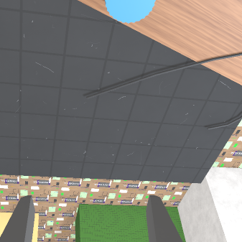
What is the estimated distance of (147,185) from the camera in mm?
2097

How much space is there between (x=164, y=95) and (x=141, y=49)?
8.3 centimetres

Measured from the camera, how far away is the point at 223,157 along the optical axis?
197.9cm

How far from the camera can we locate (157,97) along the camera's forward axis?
47.9 centimetres

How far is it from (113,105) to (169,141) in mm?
120

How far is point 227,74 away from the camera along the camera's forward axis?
18.10 inches

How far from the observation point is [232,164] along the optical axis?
80.17 inches

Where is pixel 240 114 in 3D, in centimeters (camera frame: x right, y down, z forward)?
(17.3, -0.9, 52.1)

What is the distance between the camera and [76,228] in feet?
7.273

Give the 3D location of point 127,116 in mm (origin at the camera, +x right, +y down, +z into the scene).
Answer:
(9, -7, 498)

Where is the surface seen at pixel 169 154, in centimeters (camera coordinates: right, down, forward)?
(7.8, 5.4, 57.2)

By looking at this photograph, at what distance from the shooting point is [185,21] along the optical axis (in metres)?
0.397

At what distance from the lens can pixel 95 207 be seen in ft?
7.137

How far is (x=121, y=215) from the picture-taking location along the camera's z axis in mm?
2171
